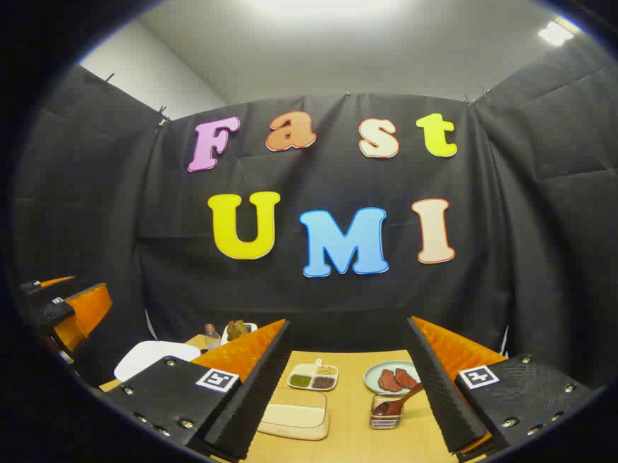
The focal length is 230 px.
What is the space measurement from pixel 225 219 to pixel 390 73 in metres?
2.273

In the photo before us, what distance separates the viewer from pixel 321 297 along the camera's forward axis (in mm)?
873

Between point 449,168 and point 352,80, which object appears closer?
point 449,168

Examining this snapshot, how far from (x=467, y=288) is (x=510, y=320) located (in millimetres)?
278

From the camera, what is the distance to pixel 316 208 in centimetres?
90.9

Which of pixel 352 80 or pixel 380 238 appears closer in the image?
pixel 380 238

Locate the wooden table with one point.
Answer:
(352, 435)

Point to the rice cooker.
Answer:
(147, 356)

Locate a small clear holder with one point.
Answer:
(385, 415)

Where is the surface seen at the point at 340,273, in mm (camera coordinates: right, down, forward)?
(120, 186, 873)

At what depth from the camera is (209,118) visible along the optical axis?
1.007 metres

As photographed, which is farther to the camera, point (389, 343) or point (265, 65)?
point (265, 65)

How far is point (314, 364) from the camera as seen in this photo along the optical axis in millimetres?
667

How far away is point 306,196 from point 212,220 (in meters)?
0.430

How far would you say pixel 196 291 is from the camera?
92.3cm

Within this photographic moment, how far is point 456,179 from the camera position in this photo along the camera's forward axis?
832 mm

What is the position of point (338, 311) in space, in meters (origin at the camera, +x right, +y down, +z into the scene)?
(0.108, 0.367, 0.858)

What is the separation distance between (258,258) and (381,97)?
42.54 inches

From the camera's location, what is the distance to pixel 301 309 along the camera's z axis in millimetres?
878

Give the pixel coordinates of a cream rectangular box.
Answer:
(295, 417)

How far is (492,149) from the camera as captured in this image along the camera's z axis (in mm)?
767
